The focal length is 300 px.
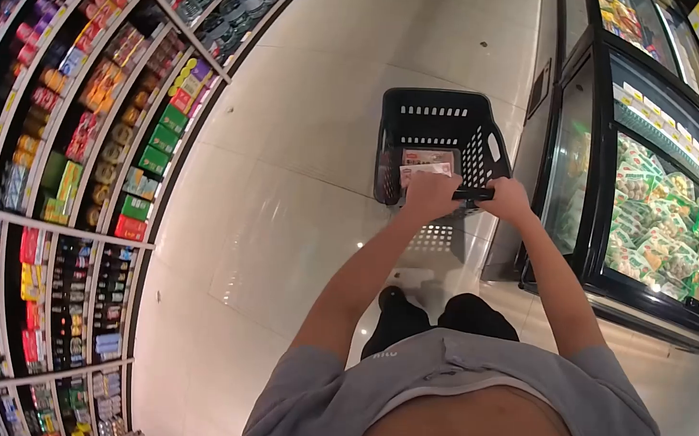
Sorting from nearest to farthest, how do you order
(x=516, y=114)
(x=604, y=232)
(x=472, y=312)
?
(x=604, y=232)
(x=472, y=312)
(x=516, y=114)

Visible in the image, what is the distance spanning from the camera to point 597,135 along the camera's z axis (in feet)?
1.625

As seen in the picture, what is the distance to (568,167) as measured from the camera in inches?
30.32

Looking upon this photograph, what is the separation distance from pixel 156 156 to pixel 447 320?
1.629 metres

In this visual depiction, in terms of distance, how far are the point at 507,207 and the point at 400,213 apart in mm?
192

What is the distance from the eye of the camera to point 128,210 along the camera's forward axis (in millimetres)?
1259

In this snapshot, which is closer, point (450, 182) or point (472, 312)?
point (450, 182)

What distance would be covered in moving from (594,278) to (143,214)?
196.3 centimetres

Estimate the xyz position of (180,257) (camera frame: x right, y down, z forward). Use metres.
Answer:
(-0.973, 0.209, 1.471)

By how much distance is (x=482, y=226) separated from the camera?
1.236 meters

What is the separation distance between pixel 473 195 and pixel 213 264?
1371 mm

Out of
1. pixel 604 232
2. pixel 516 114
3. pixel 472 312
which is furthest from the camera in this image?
pixel 516 114

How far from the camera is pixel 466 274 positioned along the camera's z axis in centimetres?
121.3

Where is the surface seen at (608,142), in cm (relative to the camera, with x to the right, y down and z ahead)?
(59.9, -19.3, 47.2)

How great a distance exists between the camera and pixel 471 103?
94.1cm

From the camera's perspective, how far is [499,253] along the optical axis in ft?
3.902

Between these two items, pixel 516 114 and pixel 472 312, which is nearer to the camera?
pixel 472 312

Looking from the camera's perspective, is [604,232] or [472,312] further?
[472,312]

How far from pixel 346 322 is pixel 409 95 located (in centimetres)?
83.5

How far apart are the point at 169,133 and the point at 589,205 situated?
72.40 inches

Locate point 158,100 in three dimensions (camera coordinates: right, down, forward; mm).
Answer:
(-1012, -608, 1198)

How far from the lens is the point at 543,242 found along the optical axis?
39.2 centimetres

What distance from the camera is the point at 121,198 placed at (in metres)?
1.218
